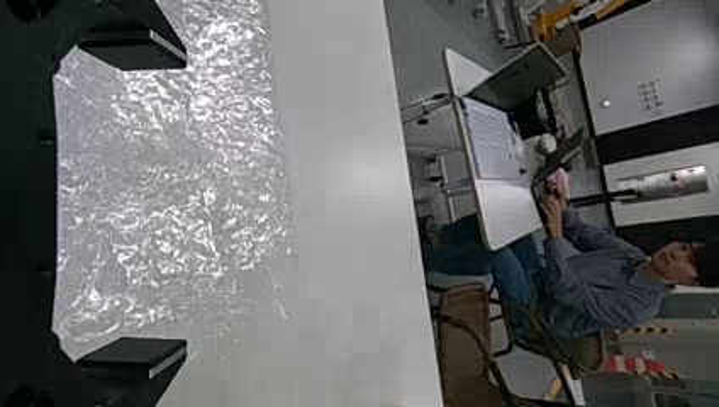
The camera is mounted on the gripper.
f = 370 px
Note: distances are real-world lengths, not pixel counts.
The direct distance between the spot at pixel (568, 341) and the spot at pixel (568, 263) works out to 0.40 metres.
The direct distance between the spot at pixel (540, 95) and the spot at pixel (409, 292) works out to 1.17 metres.
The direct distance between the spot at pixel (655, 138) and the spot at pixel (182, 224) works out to 7.93 metres.
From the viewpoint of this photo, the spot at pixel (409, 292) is 0.49 metres away.
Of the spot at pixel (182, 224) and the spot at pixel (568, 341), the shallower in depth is the spot at pixel (182, 224).
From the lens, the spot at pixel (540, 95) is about 1.36 metres away.
